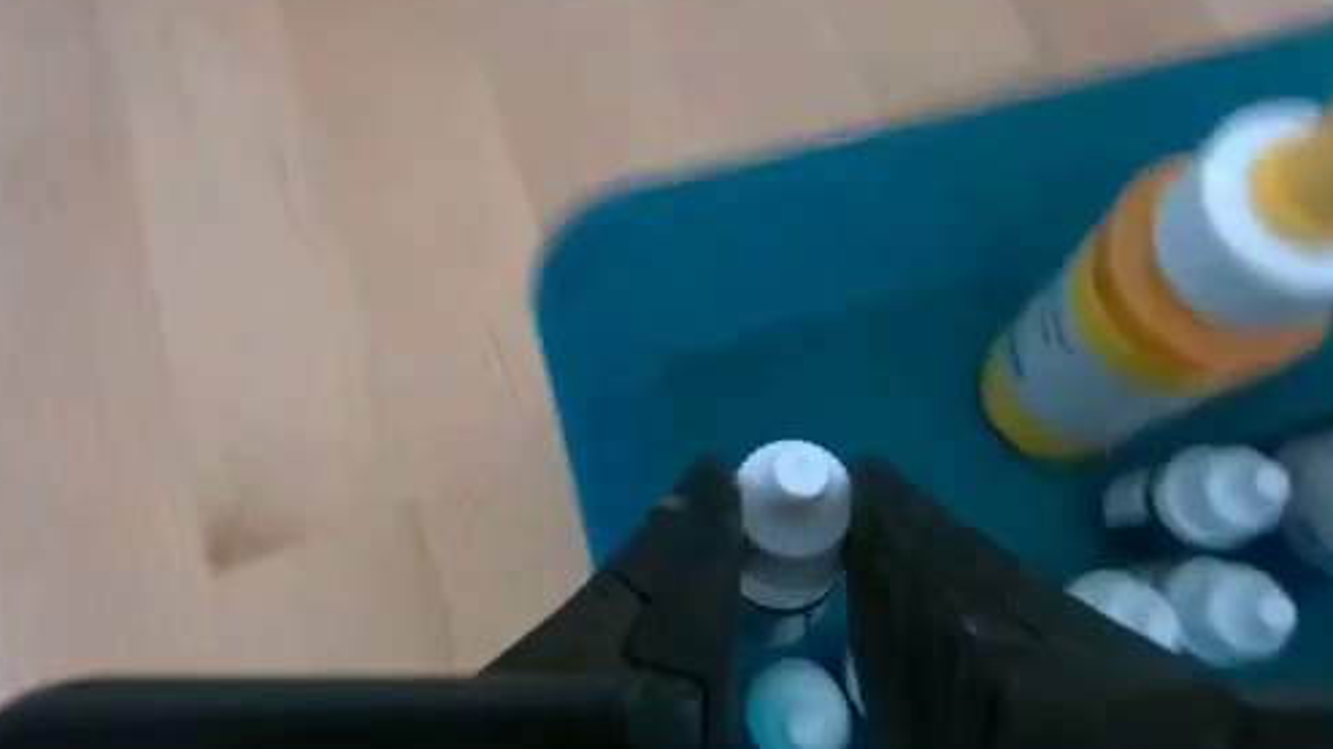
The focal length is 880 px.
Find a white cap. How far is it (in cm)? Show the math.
Location: (1237, 609)
Edges: (1184, 629), (1278, 587)
Apparent span = sqrt((1278 - 1184)**2 + (629 - 587)**2) = 103 px
Physical span ~ 1.7 cm
Distance = focal length * physical span / apparent span = 880 * 1.7 / 103 = 14.5 cm
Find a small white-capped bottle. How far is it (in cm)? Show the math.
Location: (1207, 498)
Edges: (1197, 447), (1197, 547)
Apparent span = 547 - 447 = 100 px
Physical span ~ 1.8 cm
Distance = focal length * physical span / apparent span = 880 * 1.8 / 100 = 15.8 cm
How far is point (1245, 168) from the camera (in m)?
0.113
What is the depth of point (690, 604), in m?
0.070
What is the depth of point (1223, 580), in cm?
14.9
